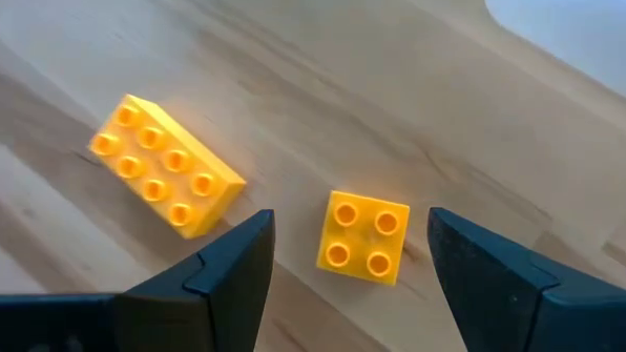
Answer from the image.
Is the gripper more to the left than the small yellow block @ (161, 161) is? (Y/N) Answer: N.
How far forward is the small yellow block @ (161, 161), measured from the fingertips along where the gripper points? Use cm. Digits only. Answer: 4.3
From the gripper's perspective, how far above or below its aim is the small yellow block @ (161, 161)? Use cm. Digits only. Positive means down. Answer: -0.5
